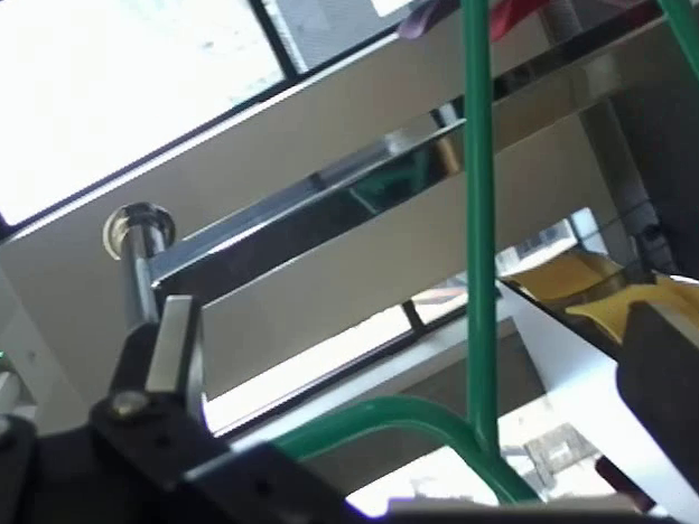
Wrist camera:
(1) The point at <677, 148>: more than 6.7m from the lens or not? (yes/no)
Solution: No
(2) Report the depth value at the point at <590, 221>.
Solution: Around 3.93m.
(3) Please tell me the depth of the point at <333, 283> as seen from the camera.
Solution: I'd estimate 3.70m.
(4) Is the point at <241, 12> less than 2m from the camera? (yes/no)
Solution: No
